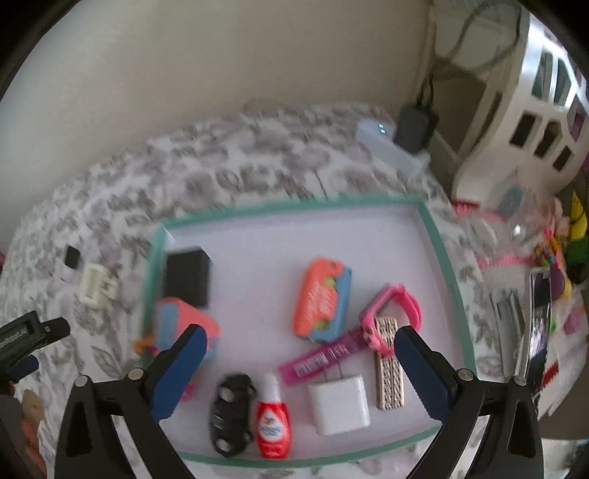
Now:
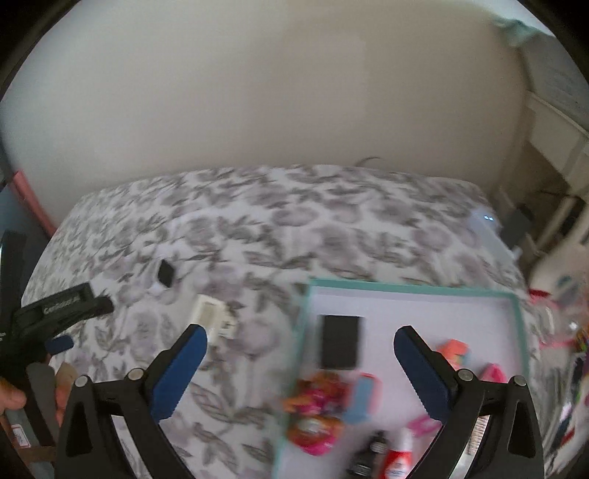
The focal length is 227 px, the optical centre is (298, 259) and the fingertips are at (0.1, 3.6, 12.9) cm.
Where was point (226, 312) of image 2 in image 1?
[110, 275]
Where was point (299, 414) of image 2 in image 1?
[151, 357]
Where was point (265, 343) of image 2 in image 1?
[137, 296]
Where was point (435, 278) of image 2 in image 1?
[304, 196]
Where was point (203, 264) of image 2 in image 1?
[95, 239]
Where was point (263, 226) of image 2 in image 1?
[139, 190]
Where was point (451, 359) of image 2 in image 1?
[322, 283]
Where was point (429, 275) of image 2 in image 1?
[297, 194]
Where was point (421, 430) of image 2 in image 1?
[294, 377]
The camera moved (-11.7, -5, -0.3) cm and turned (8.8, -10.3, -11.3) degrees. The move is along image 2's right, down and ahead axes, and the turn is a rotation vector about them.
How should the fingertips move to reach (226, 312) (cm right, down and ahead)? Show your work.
Same point in image 1: (110, 275)
Lens distortion: too large to triangulate
Depth by eye: about 26.2 cm
Right of the camera: about -8.8 cm
Down from the camera: about 6.4 cm
From the fingertips = (right, down, depth) - fingertips = (-8.8, 6.4, 26.2) - (0.1, 3.6, 12.9) = (-8.9, 2.8, 13.3) cm
Between the fingers? no
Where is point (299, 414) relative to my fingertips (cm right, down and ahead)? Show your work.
Same point in image 1: (151, 357)
Lens distortion: too large to triangulate
Depth by eye: about 16.7 cm
Right of the camera: about 0.1 cm
Down from the camera: about 13.7 cm
From the fingertips = (right, down, depth) - fingertips = (0.1, 13.7, 16.7) - (0.1, 3.6, 12.9) = (0.0, 10.1, 3.8) cm
Between the fingers? no
